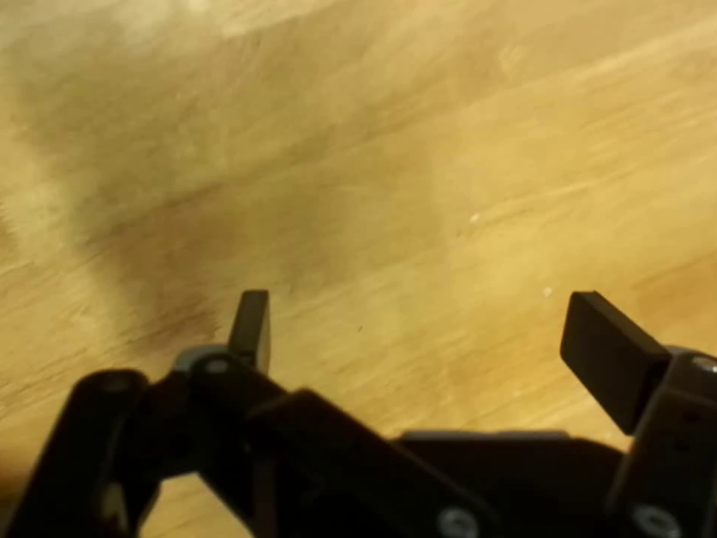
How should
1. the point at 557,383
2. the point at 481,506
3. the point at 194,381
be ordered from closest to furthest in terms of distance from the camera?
1. the point at 481,506
2. the point at 194,381
3. the point at 557,383

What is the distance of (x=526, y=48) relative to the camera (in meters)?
0.357

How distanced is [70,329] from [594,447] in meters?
0.293

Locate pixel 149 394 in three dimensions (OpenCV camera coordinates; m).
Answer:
(-0.041, 0.025, 0.106)

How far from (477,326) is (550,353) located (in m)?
0.065

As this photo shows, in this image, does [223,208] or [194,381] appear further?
[223,208]

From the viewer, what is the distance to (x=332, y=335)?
0.362 meters

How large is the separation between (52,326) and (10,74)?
0.138m

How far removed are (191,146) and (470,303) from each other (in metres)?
0.212

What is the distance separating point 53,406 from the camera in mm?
311

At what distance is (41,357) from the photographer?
0.991ft

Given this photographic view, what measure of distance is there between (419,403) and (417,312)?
2.65 inches

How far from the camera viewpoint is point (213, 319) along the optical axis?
1.100 ft

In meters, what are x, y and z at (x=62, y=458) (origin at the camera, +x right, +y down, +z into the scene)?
(-0.047, 0.030, 0.083)

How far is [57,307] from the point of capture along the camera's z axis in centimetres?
30.1

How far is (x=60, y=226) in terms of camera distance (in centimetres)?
29.9

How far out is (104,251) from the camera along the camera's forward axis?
0.307 metres

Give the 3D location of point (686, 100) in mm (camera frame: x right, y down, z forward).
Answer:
(226, -117, 397)

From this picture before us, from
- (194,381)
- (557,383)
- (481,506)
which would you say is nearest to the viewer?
(481,506)

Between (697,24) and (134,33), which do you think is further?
(697,24)

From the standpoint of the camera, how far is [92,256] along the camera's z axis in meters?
0.305

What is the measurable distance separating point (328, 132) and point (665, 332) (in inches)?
12.10

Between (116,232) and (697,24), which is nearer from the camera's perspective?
(116,232)
